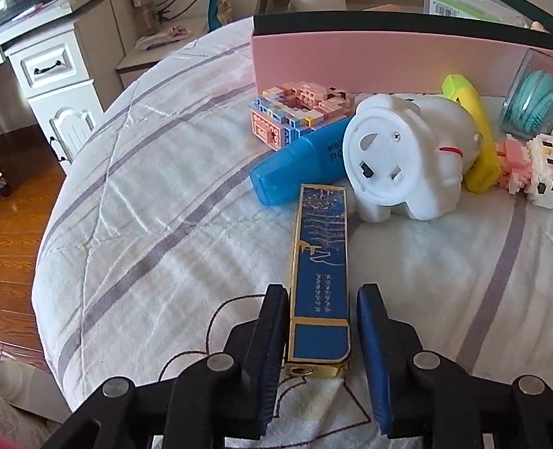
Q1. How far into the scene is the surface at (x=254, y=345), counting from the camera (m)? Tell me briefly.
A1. The depth of the surface at (x=254, y=345) is 0.088 m.

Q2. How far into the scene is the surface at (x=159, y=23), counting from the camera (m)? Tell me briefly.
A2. The depth of the surface at (x=159, y=23) is 1.190 m.

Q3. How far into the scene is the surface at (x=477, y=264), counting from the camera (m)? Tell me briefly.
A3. The depth of the surface at (x=477, y=264) is 0.127 m.

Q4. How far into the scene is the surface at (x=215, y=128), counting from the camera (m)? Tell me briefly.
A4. The depth of the surface at (x=215, y=128) is 0.204 m.

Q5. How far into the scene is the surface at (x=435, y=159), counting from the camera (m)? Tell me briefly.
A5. The depth of the surface at (x=435, y=159) is 0.117 m.

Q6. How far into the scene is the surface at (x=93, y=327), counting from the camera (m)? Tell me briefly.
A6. The depth of the surface at (x=93, y=327) is 0.126 m.

